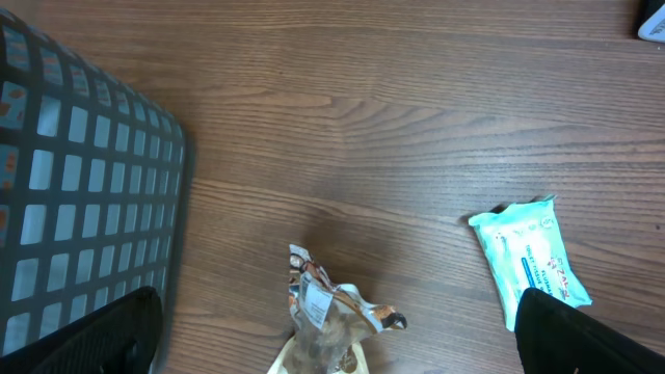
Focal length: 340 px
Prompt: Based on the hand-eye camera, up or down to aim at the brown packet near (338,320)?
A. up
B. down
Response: B

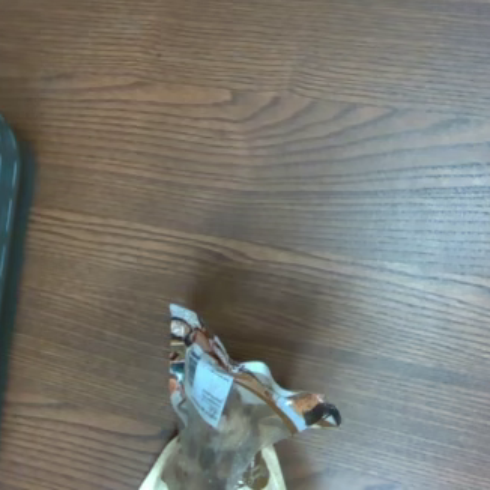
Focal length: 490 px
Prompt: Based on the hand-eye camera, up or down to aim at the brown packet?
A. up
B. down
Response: B

